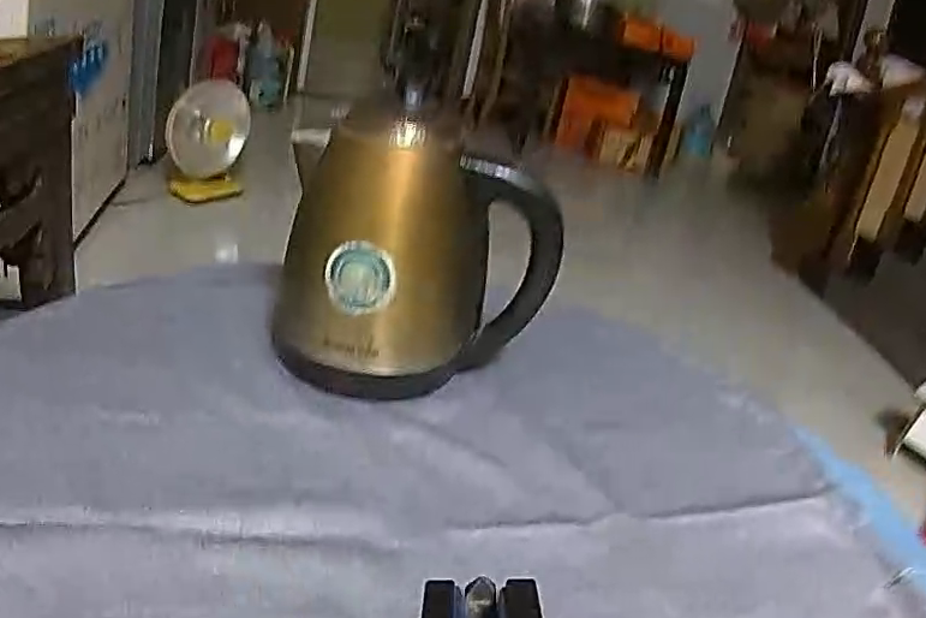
To reach the grey cloth at x=105, y=550, the brass-coloured kettle would have to move horizontally in the image, toward the left.
Toward the grey cloth at x=105, y=550, the brass-coloured kettle must move in the image in this vertical direction: down.
